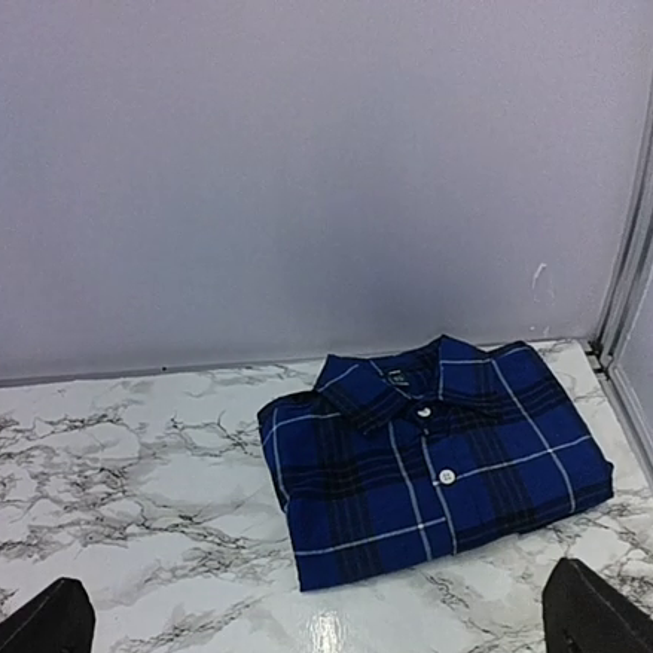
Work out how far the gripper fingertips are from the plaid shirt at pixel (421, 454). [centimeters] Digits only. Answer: 34.4
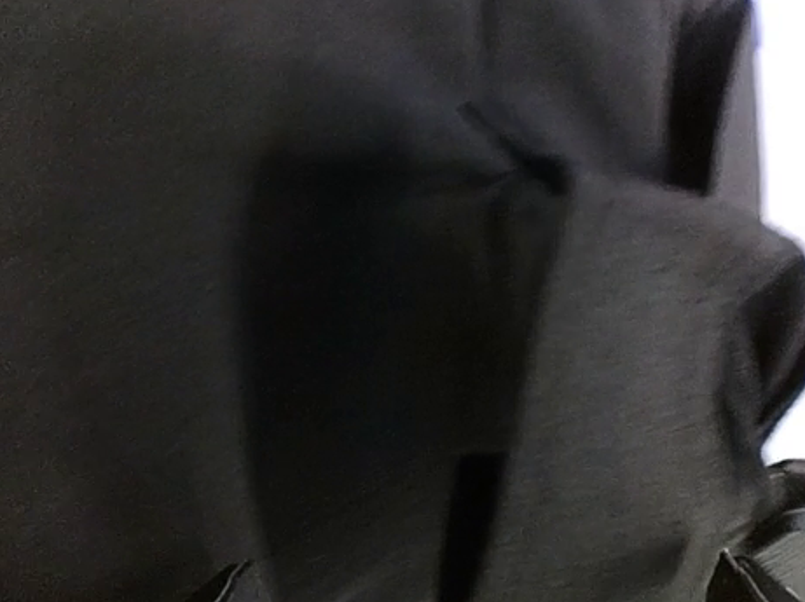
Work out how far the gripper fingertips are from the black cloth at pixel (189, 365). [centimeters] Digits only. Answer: 6.7
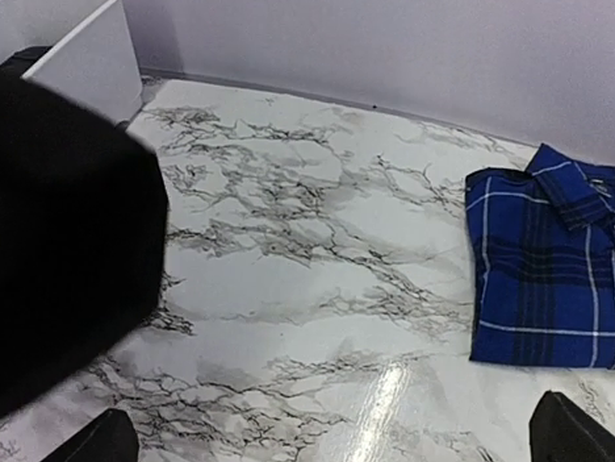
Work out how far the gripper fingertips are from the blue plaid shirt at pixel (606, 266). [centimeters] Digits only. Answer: 35.1
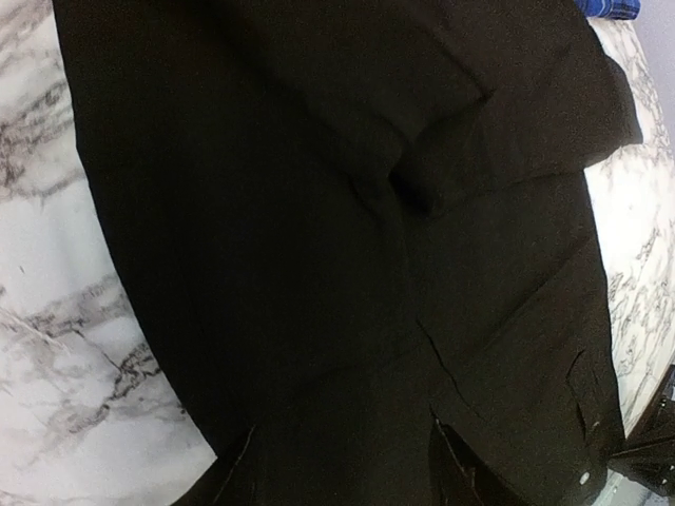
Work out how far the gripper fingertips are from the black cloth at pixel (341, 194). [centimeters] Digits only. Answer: 8.5
